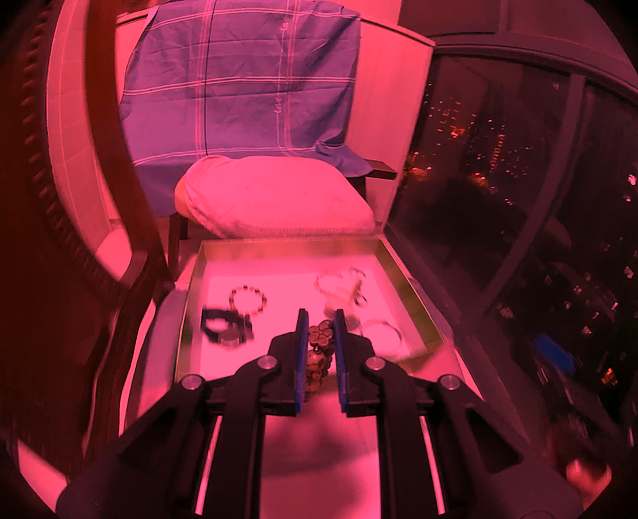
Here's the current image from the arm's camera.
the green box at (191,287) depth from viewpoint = 25.9 cm
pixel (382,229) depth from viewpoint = 137.3 cm
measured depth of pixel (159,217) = 75.0 cm
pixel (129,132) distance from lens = 59.5 cm
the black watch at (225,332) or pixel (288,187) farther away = pixel (288,187)
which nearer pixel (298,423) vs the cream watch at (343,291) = pixel (298,423)
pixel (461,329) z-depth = 78.9 cm
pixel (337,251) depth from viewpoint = 37.9 cm
